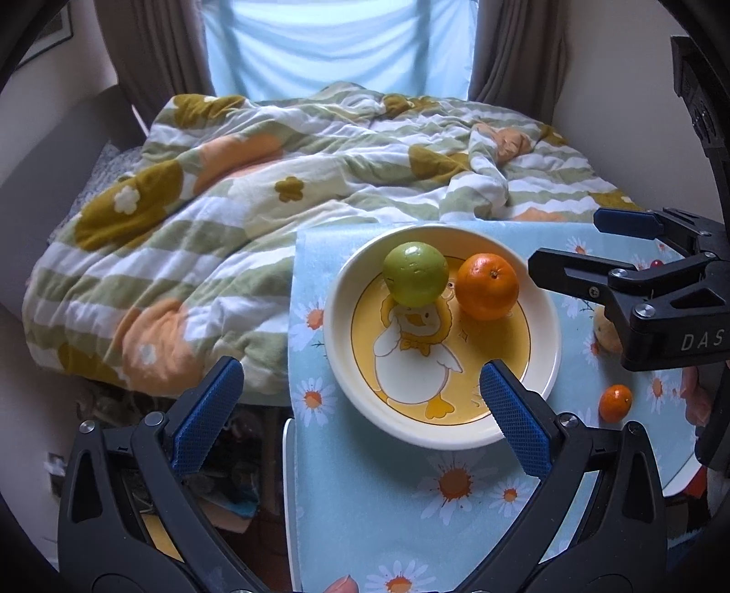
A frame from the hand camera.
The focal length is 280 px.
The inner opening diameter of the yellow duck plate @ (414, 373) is 19 cm.
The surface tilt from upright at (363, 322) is 82 deg.
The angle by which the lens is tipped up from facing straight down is 32 deg.
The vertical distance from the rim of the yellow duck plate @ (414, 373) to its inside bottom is 3 cm.
